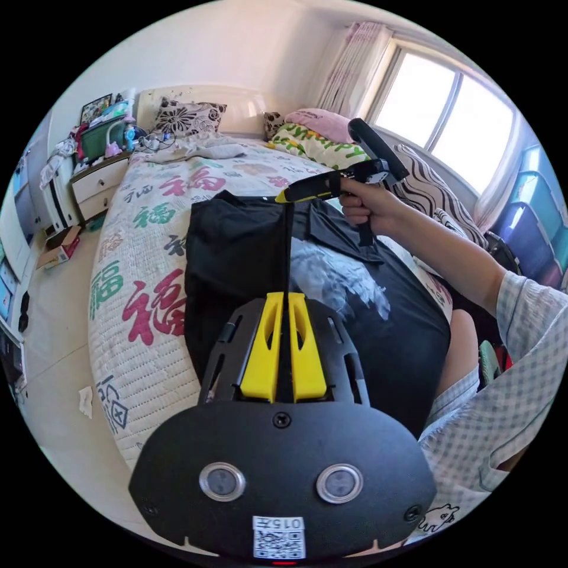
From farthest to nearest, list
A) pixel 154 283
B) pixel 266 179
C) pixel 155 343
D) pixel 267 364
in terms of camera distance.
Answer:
1. pixel 266 179
2. pixel 154 283
3. pixel 155 343
4. pixel 267 364

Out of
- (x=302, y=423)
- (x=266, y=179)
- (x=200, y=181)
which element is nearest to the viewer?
(x=302, y=423)

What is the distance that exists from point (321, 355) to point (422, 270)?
586mm

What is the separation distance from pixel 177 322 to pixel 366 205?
0.301m

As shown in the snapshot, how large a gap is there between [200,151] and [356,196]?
2.771 ft

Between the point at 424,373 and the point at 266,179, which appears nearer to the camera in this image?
the point at 424,373

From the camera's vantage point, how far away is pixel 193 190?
14.77 inches

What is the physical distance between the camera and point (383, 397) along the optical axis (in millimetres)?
186

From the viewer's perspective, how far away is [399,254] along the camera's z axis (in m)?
0.452

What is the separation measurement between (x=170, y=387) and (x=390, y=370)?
0.302 meters

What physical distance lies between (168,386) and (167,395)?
0.036 ft

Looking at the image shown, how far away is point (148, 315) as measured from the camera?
176 mm

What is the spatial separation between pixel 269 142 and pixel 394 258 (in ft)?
4.541

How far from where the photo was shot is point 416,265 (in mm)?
450

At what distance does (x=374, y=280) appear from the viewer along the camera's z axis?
0.330 metres

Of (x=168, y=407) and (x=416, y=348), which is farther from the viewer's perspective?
(x=416, y=348)

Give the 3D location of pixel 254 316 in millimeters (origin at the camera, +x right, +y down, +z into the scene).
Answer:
(-19, 17, 96)

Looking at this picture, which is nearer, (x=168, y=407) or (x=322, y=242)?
(x=168, y=407)

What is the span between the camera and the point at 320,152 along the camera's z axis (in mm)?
1056

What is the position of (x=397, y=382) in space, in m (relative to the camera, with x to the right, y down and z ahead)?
(0.178, 0.149, 0.204)

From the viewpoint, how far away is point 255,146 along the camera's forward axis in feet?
3.271

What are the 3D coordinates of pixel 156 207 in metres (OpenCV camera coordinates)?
(-0.325, -0.202, 0.308)

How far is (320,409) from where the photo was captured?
1.88 inches
